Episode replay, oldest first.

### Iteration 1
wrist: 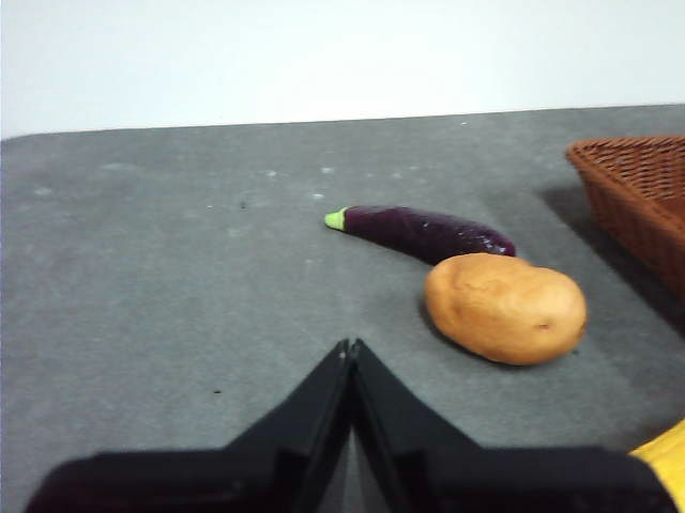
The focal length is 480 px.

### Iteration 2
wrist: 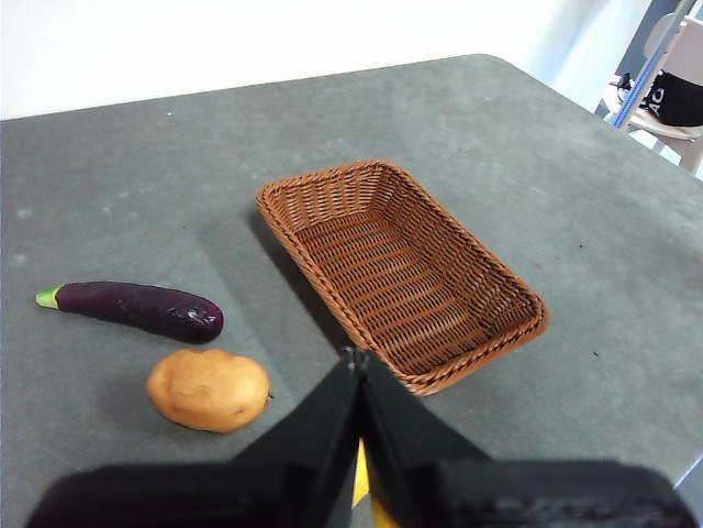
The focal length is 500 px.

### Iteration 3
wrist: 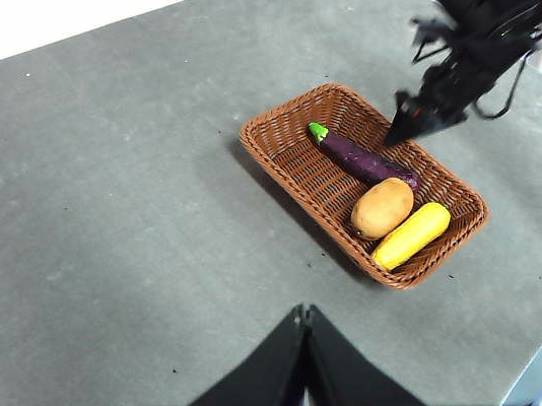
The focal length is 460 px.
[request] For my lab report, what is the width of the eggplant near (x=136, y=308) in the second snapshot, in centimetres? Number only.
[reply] 3.9
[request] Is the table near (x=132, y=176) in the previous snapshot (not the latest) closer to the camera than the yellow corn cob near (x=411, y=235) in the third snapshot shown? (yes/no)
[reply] no
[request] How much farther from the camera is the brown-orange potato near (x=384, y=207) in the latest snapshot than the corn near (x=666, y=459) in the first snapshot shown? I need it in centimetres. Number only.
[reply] 35.1
